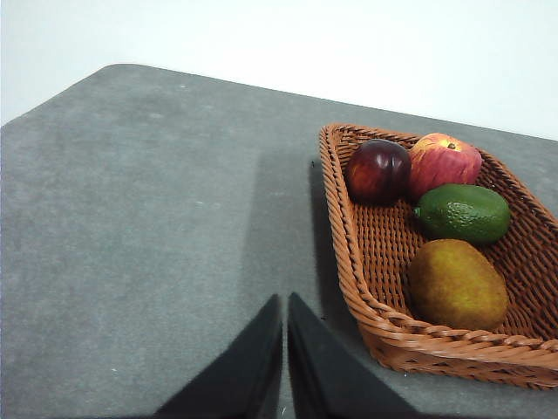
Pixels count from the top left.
depth margin the spot at pixel <85, 177> over the spot at pixel <459, 278> = 11.3 cm
the spot at pixel <392, 84> depth (from camera) = 70.7 cm
the spot at pixel <25, 345> distance from lens = 22.3 cm
more remote of the spot at pixel <431, 313> and the spot at pixel <313, 348> = The spot at pixel <431, 313>
